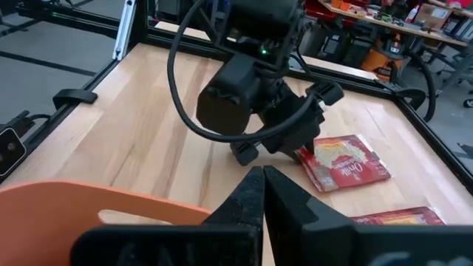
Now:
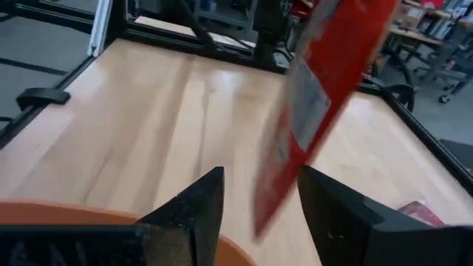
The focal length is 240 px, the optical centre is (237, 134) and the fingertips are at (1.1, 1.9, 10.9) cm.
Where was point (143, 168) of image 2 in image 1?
[160, 161]
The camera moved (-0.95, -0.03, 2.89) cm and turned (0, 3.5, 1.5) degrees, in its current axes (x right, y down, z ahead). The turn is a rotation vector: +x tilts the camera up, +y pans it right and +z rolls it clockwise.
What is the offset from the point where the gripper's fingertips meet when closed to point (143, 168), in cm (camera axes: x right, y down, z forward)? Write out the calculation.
Same point in image 1: (160, 161)
Lens distortion: small
Corrected for the turn = (160, 161) rotated by (0, -3.5, -1.5) degrees = (144, 164)
Parallax in y = 164 - 168 = -4 px, too small to triangulate
Depth by eye ~ 30.1 cm
Right of the camera ~ -11.9 cm
Down from the camera ~ 4.4 cm
From the fingertips = (right, down, depth) - fingertips = (-11.9, 4.4, 30.1) - (1.1, 1.9, 10.9) = (-13.0, 2.5, 19.2) cm
Between the fingers? no
